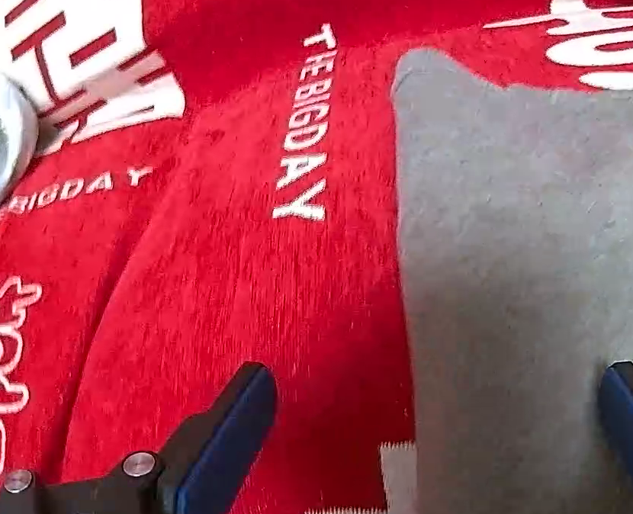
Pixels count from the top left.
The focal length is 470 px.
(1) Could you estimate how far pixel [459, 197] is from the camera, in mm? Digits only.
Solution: 160
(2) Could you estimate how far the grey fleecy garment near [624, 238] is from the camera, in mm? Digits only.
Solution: 131
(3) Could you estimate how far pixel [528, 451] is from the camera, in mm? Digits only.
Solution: 101
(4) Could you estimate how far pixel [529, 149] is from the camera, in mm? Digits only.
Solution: 166
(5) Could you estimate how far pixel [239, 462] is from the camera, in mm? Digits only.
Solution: 98
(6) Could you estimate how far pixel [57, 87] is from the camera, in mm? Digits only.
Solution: 485
